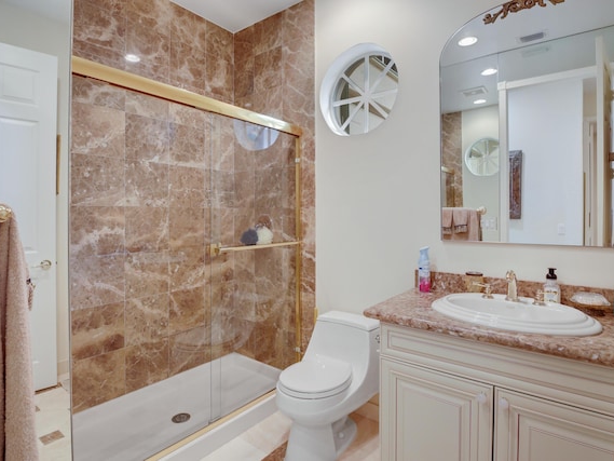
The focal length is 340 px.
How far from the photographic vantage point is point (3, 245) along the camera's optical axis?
26.3 inches

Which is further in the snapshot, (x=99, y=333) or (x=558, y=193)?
(x=99, y=333)

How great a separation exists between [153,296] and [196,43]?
6.40ft

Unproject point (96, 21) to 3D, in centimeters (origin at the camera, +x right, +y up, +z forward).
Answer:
(-131, 131, 213)

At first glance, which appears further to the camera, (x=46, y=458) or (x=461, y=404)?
(x=461, y=404)

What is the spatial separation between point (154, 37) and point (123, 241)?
1.44 meters

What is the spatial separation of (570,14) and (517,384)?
162cm

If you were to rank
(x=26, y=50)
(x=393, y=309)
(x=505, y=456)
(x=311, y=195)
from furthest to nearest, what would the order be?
(x=311, y=195), (x=393, y=309), (x=505, y=456), (x=26, y=50)

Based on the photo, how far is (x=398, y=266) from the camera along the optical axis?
201 cm

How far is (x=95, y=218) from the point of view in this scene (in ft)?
6.94

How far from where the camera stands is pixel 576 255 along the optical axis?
58.5 inches

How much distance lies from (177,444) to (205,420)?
22 cm

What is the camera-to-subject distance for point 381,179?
207 cm

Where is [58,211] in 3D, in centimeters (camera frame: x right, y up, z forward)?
(-73, 6, 100)

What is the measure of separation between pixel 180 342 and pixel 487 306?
2000 mm

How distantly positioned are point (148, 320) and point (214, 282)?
1.75 feet

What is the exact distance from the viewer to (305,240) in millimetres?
2476

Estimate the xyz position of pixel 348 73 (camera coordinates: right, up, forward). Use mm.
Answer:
(298, 1126, 2405)

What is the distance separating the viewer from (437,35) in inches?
72.7

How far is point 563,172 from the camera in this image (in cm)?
151

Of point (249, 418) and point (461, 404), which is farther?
point (249, 418)

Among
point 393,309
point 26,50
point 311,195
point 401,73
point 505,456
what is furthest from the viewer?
point 311,195

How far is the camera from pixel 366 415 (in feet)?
7.17
